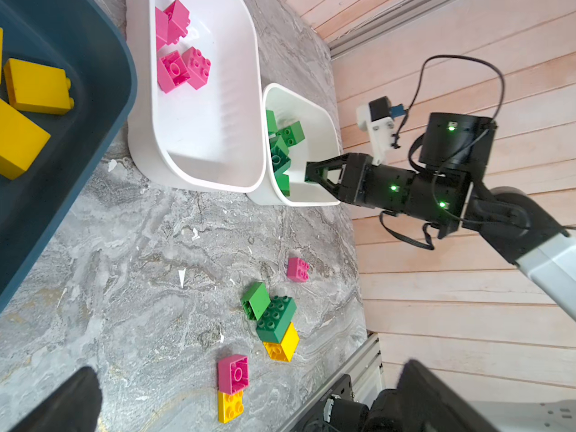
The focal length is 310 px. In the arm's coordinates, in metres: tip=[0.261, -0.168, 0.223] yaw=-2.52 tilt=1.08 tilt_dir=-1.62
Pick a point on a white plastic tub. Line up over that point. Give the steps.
White plastic tub: at (198, 133)
Going straight down, the gripper lands at: (24, 339)
Error right in the image: about 0.144 m
Error up in the image: about 0.217 m
Image right, in the arm's axes = (cos(yaw), sin(yaw)) = (cos(-2.52), sin(-2.52)) = (-0.813, -0.582)
Image up, in the arm's axes = (-sin(yaw), cos(yaw)) = (0.582, -0.813)
Move = error right * image right + error up * image up = 0.144 * (-0.813, -0.582) + 0.217 * (0.582, -0.813) = (0.009, -0.260) m
New position = tip + move = (0.261, -0.168) + (0.009, -0.260) = (0.270, -0.428) m
Distance to move = sqrt(0.009^2 + (-0.260)^2) = 0.260 m
Lined up to begin with (within 0.02 m)? 0.260 >= 0.02, so no
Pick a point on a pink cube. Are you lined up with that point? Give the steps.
Pink cube: at (234, 364)
Going straight down, the gripper lands at: (24, 339)
Error right in the image: about 0.216 m
Error up in the image: about -0.040 m
Image right, in the arm's axes = (cos(yaw), sin(yaw)) = (cos(-2.52), sin(-2.52)) = (-0.813, -0.582)
Image up, in the arm's axes = (-sin(yaw), cos(yaw)) = (0.582, -0.813)
Move = error right * image right + error up * image up = 0.216 * (-0.813, -0.582) + (-0.040) * (0.582, -0.813) = (-0.199, -0.093) m
New position = tip + move = (0.261, -0.168) + (-0.199, -0.093) = (0.062, -0.261) m
Distance to move = sqrt((-0.199)^2 + (-0.093)^2) = 0.220 m
Lined up (within 0.02 m)? 0.220 >= 0.02, so no
